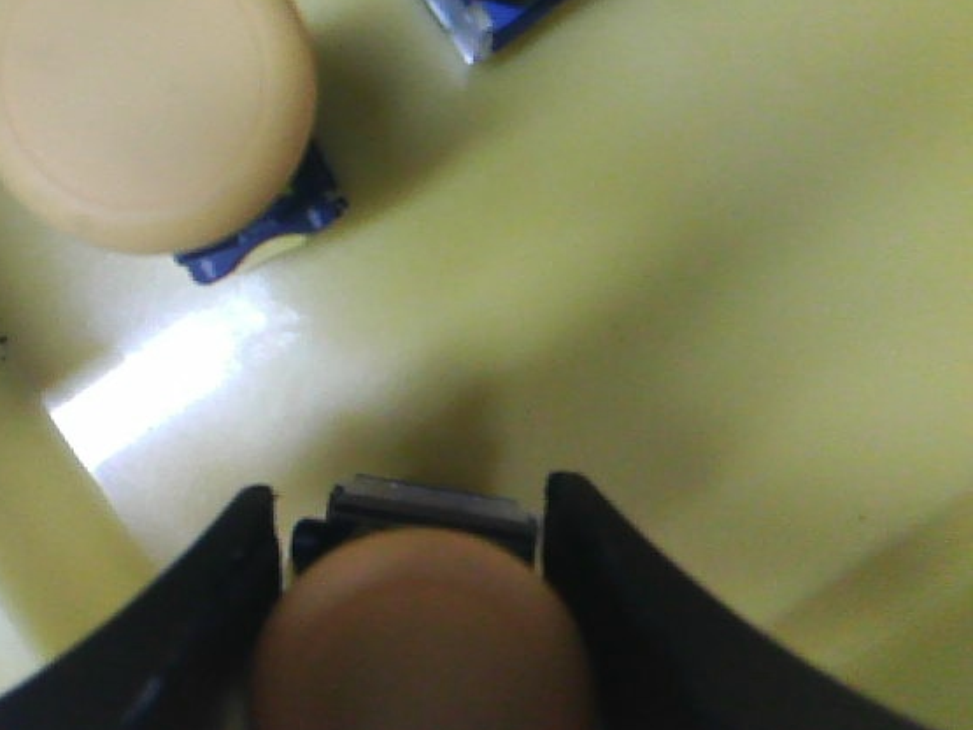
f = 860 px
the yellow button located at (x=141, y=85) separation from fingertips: 2.7 in
